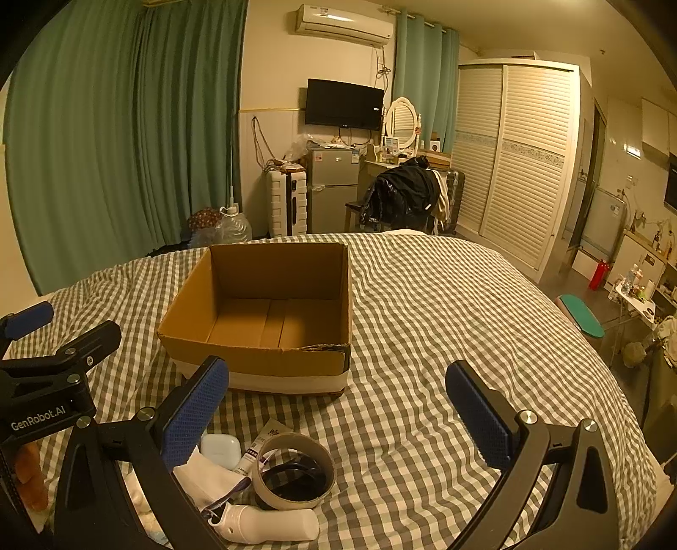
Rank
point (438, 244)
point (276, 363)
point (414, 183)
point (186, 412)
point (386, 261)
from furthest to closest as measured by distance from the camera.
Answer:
point (414, 183)
point (438, 244)
point (386, 261)
point (276, 363)
point (186, 412)

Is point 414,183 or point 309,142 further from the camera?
point 309,142

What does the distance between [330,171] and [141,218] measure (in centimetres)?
158.0

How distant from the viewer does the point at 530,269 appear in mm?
1853

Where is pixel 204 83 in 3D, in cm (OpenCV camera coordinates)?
(-108.6, -164.0, 142.1)

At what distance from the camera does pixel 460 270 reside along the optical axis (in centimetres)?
58.7

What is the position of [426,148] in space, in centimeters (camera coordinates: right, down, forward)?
(89.1, -140.2, 228.4)

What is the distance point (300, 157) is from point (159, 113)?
1275mm

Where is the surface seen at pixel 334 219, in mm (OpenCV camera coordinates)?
(-32, -529, 2034)

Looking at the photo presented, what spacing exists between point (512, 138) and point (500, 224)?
851 mm

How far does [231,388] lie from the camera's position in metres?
0.28

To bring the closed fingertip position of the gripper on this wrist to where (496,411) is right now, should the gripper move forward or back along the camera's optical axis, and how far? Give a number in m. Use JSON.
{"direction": "back", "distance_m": 0.064}

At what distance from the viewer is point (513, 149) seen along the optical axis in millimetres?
1718

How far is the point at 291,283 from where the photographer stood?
1.329ft

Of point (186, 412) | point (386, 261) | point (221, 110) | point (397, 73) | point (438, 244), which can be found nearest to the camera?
point (186, 412)

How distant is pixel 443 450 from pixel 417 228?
1.36 m

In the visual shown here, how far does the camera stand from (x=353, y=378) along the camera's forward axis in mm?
328

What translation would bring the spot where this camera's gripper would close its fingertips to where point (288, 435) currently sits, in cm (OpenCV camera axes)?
(-5.0, 11.0, 9.5)

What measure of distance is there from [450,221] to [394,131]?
1.08m

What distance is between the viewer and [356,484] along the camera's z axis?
19.8 centimetres

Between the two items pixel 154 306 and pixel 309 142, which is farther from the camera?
pixel 309 142

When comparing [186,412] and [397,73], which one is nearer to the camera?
[186,412]

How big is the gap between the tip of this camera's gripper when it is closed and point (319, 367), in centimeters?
12.8

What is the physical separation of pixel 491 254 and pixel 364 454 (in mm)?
686

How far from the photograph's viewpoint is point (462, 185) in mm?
2263

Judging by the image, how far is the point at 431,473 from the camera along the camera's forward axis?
19.9 centimetres

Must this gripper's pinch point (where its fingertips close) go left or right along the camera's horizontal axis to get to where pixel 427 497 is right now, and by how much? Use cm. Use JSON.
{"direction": "right", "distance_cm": 8.1}
